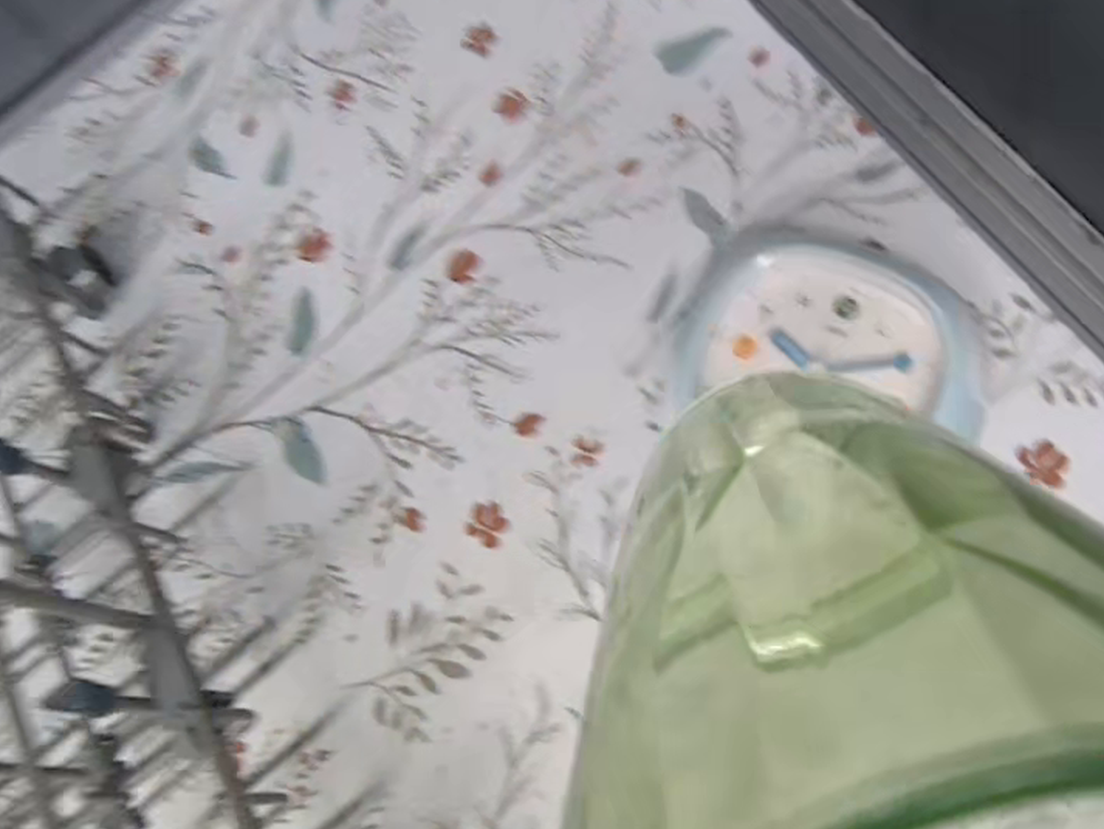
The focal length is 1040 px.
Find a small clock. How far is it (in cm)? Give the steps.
Pixel: (799, 306)
Edge pixels: (686, 312), (977, 346)
Apparent size = √((977 − 686)² + (346 − 312)²) = 293 px
Physical size ≈ 9.6 cm
Depth = focal length × physical size / apparent size = 1040 × 9.6 / 293 = 34.1 cm
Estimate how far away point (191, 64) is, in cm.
53.1
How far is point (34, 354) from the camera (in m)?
0.491
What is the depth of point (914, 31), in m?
0.443
